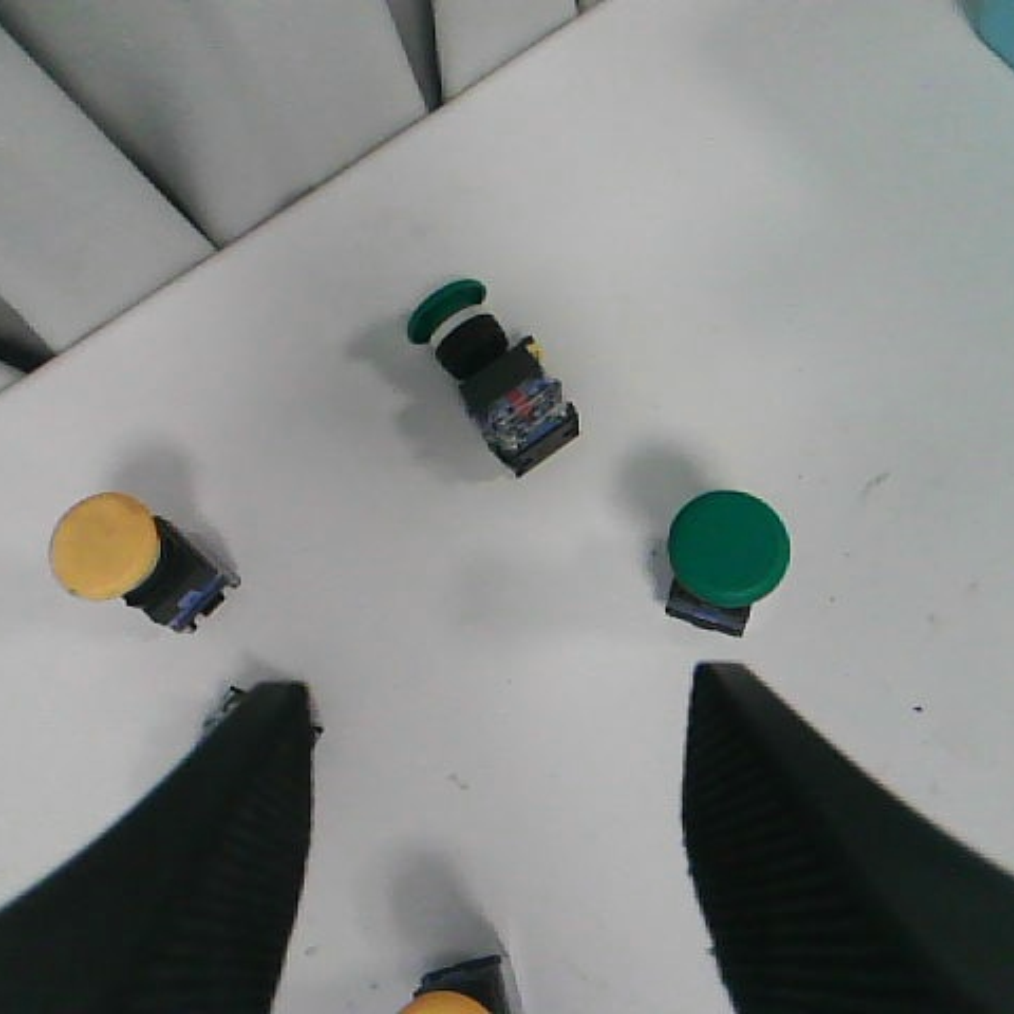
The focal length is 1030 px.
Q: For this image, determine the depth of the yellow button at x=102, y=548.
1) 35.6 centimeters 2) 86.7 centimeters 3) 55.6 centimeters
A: 1) 35.6 centimeters
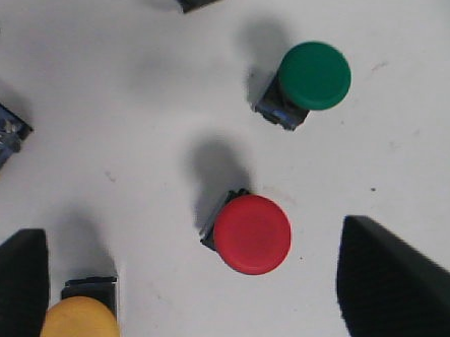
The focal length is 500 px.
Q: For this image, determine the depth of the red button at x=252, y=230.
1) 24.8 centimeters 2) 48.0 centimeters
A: 1) 24.8 centimeters
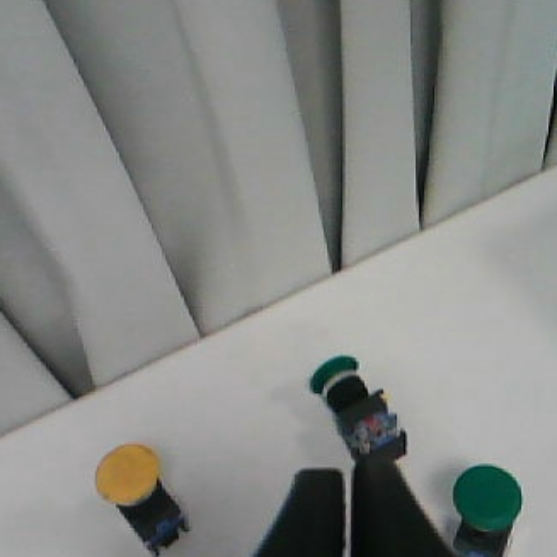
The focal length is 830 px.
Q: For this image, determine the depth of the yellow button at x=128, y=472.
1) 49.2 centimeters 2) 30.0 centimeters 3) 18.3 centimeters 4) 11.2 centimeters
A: 1) 49.2 centimeters
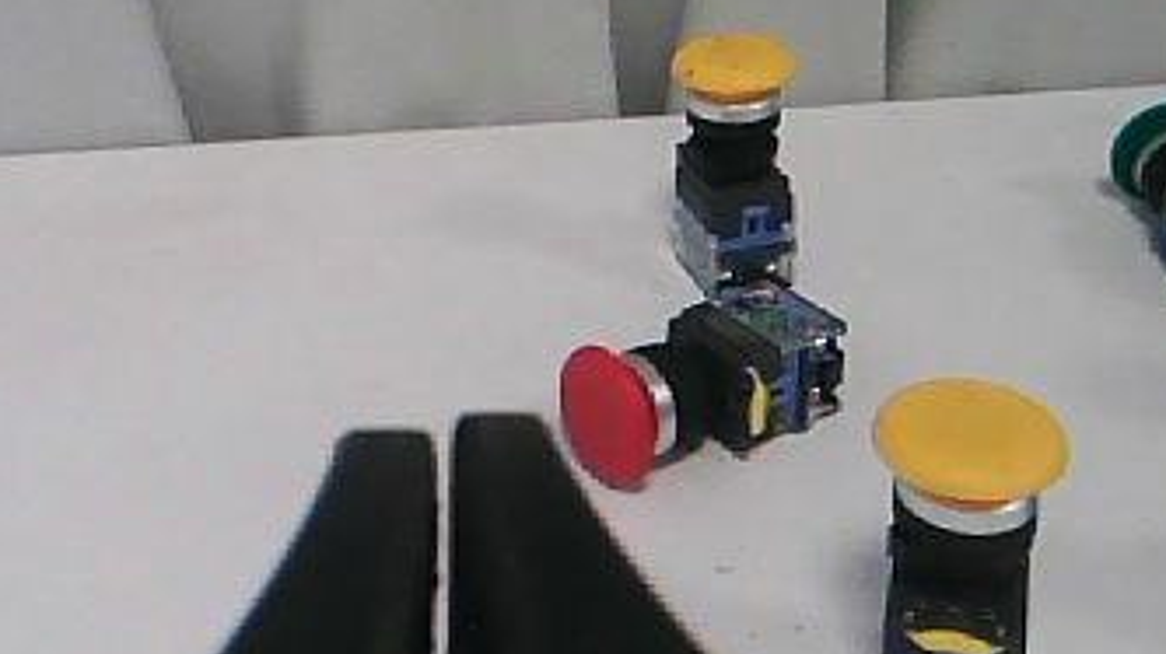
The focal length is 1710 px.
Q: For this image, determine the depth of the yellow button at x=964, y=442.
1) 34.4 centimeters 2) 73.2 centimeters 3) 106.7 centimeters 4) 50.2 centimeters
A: 1) 34.4 centimeters
